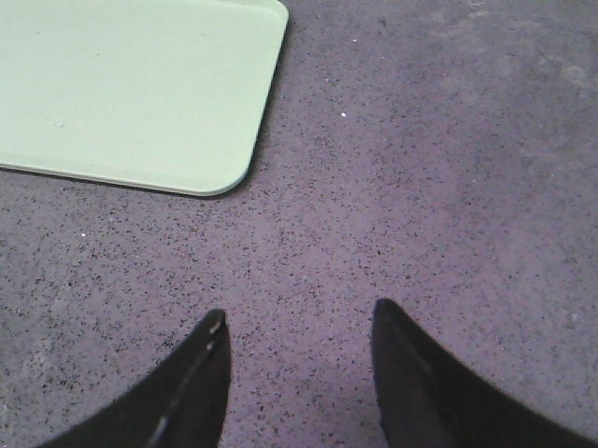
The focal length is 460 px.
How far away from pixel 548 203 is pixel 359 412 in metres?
0.226

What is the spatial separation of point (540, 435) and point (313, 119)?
1.208 ft

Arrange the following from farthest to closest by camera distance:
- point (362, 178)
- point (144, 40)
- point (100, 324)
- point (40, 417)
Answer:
point (144, 40) > point (362, 178) > point (100, 324) > point (40, 417)

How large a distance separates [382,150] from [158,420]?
348mm

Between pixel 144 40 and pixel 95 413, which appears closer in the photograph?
pixel 95 413

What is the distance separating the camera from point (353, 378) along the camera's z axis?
0.285m

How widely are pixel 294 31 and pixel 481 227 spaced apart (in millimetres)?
279

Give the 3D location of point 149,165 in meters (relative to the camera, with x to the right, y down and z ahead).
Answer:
(-0.118, -0.038, 0.371)

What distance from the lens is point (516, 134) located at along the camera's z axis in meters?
0.410

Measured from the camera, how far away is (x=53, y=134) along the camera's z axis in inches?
15.13

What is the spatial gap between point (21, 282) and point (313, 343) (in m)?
0.200

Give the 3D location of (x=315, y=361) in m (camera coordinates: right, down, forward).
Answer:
(0.012, 0.093, 0.290)

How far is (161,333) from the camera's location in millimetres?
296

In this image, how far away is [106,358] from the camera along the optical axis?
286mm

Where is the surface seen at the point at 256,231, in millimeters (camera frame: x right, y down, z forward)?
(-30, 14, 342)

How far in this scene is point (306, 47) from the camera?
0.469 metres

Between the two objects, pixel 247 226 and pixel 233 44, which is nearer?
pixel 247 226

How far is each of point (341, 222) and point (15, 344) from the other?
23.1cm

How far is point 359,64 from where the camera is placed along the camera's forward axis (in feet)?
1.498

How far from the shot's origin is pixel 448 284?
324mm

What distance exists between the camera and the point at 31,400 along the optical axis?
0.888 feet

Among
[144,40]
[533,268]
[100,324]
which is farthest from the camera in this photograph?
[144,40]

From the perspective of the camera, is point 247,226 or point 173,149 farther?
point 173,149
